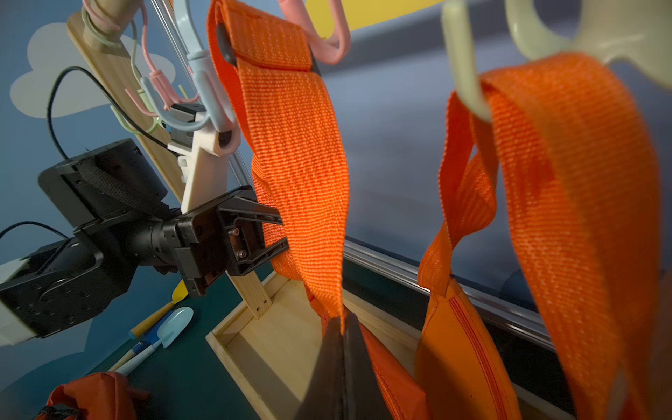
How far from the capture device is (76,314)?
206 mm

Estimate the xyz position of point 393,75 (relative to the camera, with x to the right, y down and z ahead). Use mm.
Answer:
(85, -169, 344)

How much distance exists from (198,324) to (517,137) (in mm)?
751

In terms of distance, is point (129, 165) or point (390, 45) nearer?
point (129, 165)

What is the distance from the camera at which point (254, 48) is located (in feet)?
0.27

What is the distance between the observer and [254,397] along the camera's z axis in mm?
389

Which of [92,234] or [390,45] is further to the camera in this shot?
[390,45]

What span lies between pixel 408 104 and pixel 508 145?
1.050 ft

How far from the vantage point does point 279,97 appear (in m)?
0.09

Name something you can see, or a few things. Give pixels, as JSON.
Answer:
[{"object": "pale green hook", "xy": [467, 91]}, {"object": "pink hook", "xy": [328, 48]}]

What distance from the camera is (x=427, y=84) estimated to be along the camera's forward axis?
322 millimetres

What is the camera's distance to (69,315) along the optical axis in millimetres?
205

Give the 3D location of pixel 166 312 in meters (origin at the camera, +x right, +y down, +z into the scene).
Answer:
(-0.487, 0.303, 0.676)

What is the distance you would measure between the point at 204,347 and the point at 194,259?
0.51 metres

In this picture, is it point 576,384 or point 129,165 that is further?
point 129,165

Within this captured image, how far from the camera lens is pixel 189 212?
7.70 inches

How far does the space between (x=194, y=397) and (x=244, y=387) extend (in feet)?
0.49

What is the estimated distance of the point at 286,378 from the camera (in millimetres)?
442
